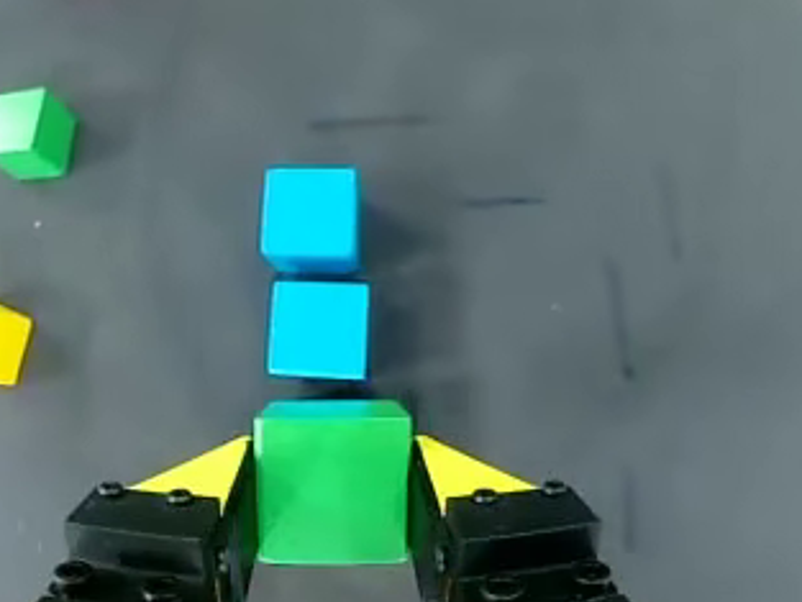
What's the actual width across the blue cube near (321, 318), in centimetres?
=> 3.0 centimetres
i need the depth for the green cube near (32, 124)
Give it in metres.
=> 0.191 metres
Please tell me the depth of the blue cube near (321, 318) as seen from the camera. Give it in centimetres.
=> 16.8 centimetres
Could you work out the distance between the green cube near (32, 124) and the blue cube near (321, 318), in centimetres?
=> 14.4 centimetres
